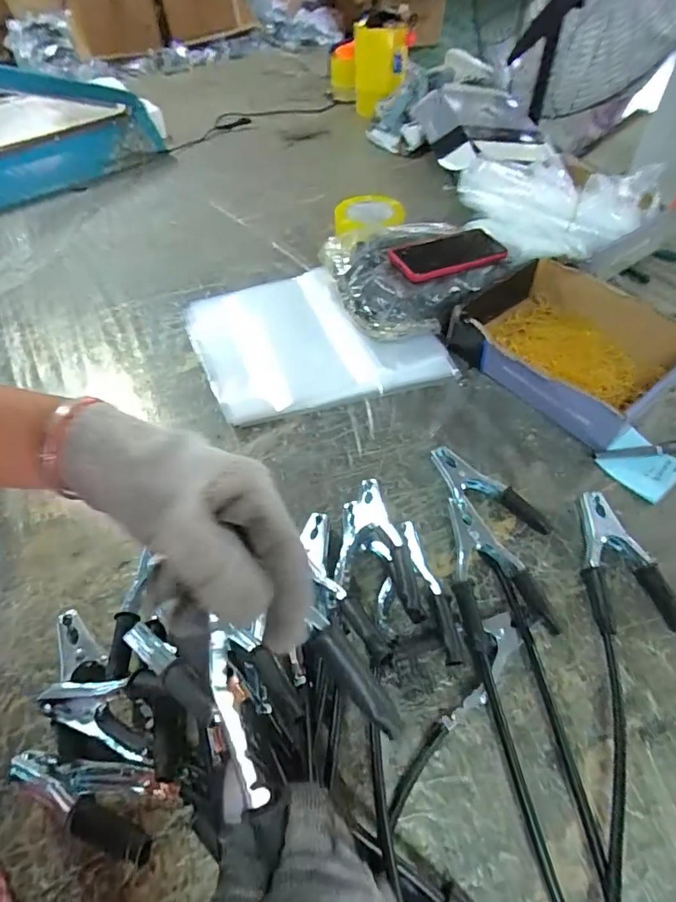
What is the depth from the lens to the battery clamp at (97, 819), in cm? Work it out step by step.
Opposite edges: (11, 758), (165, 798)
True size across the line of sight ≈ 11.8 cm
Size in the image = √((165 - 11)² + (798 - 758)²) = 159 px
Focal length ≈ 490 px
Depth = focal length · true size / size in the image = 490 · 11.8 / 159 = 36.4 cm
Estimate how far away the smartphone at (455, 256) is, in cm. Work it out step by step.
Opposite edges: (395, 269), (499, 243)
True size across the line of sight ≈ 15.4 cm
Size in the image = √((499 - 395)² + (269 - 243)²) = 107 px
Depth = focal length · true size / size in the image = 490 · 15.4 / 107 = 70.5 cm
